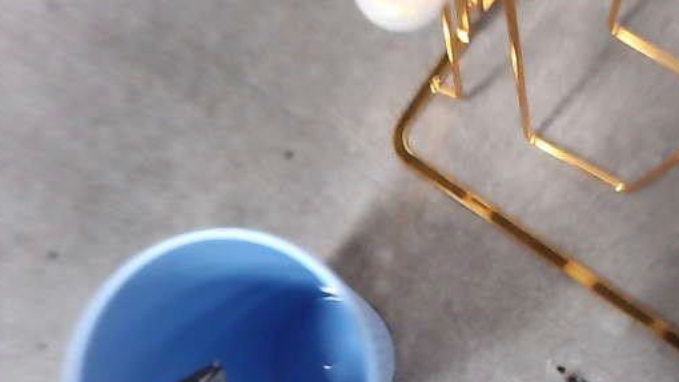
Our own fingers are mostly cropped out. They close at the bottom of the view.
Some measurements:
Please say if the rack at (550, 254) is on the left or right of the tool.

Right.

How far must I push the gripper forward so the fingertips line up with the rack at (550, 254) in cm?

11.5 cm.

